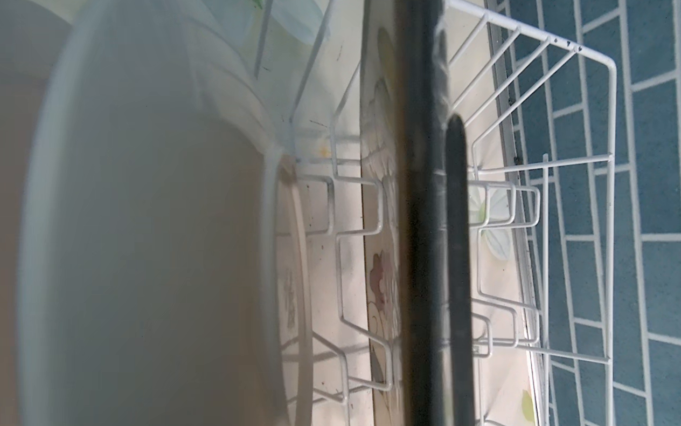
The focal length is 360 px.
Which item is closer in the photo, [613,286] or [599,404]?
[613,286]

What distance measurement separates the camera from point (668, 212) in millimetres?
269

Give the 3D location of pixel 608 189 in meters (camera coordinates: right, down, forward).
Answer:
(0.243, -0.022, 0.293)

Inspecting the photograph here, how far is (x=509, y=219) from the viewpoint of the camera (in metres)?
0.340

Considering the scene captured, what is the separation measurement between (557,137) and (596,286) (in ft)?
0.512

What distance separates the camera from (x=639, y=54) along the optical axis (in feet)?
0.932

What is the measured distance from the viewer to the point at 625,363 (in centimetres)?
31.4

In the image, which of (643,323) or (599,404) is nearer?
(643,323)

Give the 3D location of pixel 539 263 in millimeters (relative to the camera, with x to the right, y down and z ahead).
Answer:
(242, 57, 401)

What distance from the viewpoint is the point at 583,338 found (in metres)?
0.358

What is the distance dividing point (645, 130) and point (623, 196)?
0.058 metres

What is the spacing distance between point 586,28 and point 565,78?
0.043 meters

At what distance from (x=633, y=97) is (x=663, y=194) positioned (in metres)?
0.086

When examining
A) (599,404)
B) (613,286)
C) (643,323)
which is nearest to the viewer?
(643,323)

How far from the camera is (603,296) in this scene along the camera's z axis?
331 mm

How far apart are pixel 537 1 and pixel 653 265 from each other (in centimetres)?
27.7

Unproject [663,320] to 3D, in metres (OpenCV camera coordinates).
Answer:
(0.301, 0.091, 0.277)

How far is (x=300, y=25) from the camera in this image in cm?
27.1

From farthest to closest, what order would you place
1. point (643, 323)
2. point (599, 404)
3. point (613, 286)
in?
1. point (599, 404)
2. point (613, 286)
3. point (643, 323)

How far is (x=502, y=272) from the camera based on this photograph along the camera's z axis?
33.6 centimetres

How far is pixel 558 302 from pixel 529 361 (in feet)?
0.284

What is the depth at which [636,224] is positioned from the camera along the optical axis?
11.64 inches
